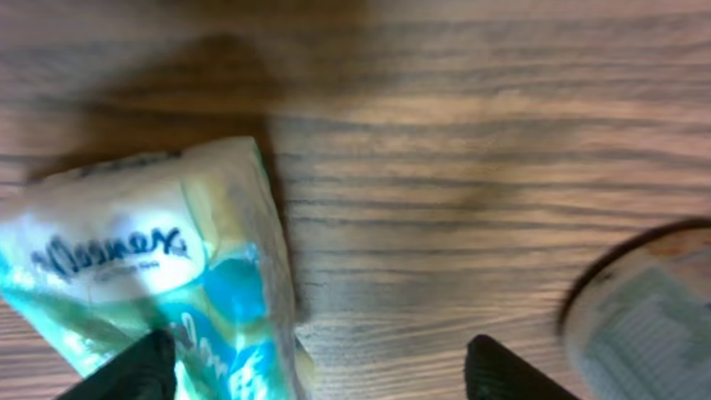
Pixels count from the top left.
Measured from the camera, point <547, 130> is 102 mm away.
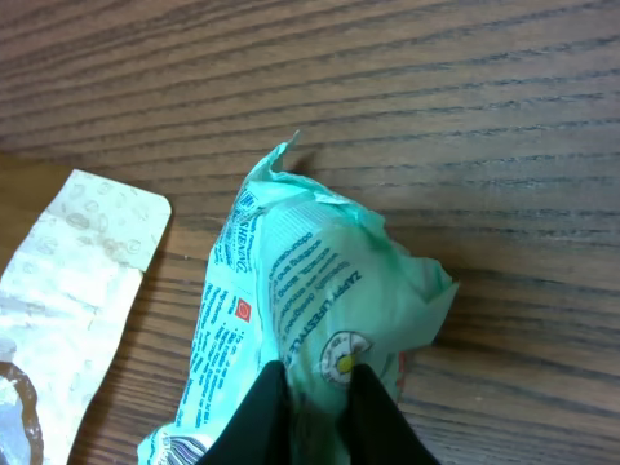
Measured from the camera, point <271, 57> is 144 mm away.
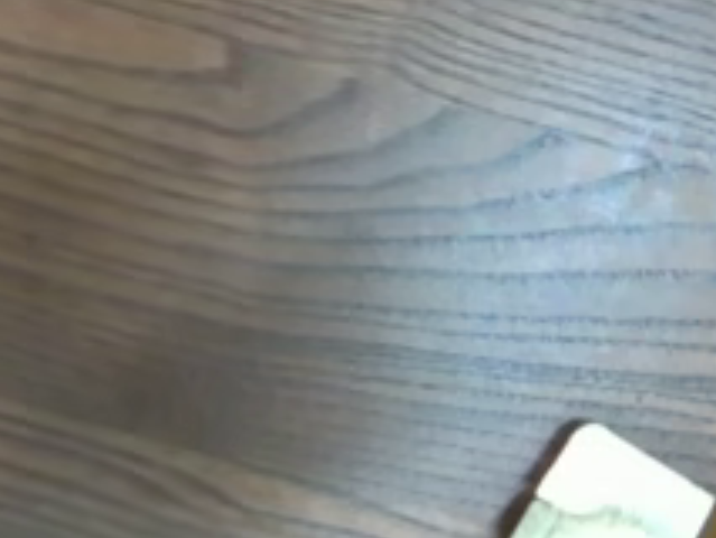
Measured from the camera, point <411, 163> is 329 mm away.
